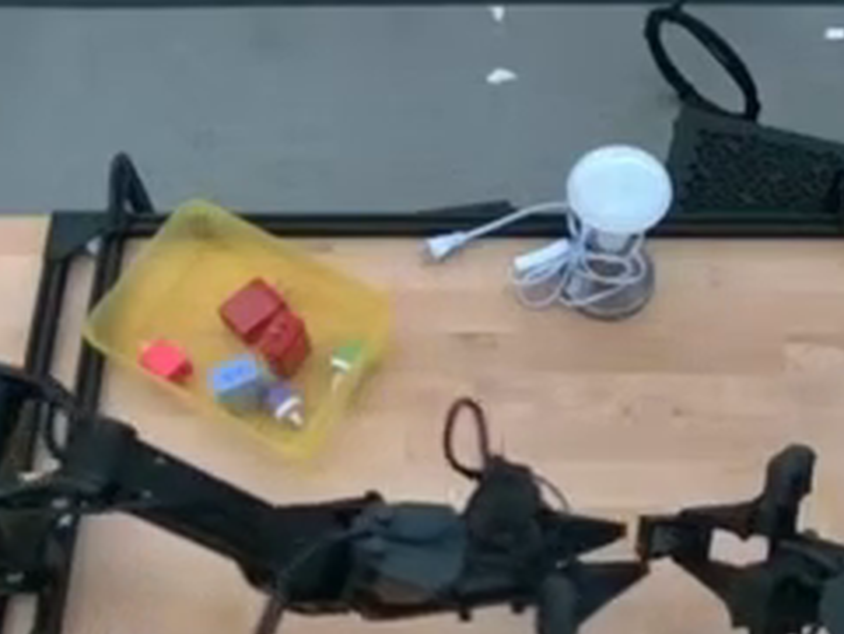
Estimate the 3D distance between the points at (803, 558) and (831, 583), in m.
0.026
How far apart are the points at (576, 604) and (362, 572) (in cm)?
15.1
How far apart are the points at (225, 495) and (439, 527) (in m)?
0.147
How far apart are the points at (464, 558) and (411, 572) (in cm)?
8.3
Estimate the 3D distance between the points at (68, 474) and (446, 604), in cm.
28.5
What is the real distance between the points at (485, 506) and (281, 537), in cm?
14.7
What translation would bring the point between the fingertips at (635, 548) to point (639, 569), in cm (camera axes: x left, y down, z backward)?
0.1, 1.2, 3.0
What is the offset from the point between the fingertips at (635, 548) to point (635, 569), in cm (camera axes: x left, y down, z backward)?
0.4, 1.1, 3.2
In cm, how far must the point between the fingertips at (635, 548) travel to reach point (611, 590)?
5.0
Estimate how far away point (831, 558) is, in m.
0.801
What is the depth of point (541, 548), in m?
0.893
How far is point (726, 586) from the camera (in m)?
0.847
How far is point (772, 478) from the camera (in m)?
0.798
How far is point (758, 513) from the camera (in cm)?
81.7
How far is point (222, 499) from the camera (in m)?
0.755
